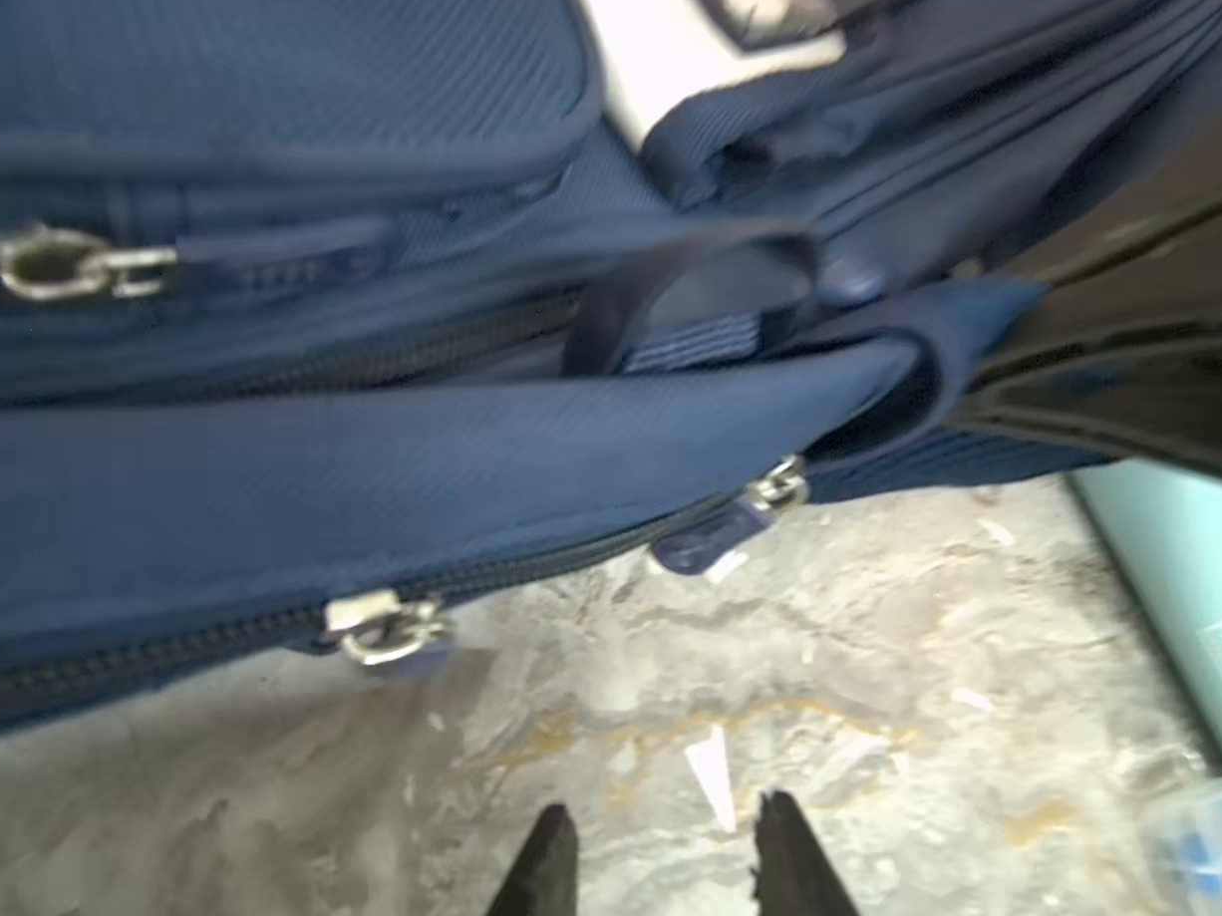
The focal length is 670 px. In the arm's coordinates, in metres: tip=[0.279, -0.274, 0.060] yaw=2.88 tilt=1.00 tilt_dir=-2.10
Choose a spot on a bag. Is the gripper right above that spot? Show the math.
Bag: at (357, 227)
Going straight down, the gripper lands at: (567, 831)
Error right in the picture ~ -0.053 m
Error up in the picture ~ 0.068 m
Picture right, in the arm's axes = (cos(yaw), sin(yaw)) = (cos(2.88), sin(2.88)) = (-0.966, 0.259)
Picture up, in the arm's axes = (-sin(yaw), cos(yaw)) = (-0.259, -0.966)
Move = error right * picture right + error up * picture up = -0.053 * (-0.966, 0.259) + 0.068 * (-0.259, -0.966) = (0.034, -0.079) m
New position = tip + move = (0.279, -0.274) + (0.034, -0.079) = (0.313, -0.353) m
Length of the move = sqrt(0.034**2 + (-0.079)**2) = 0.086 m
Lined up (within 0.02 m)? 0.086 >= 0.02, so no
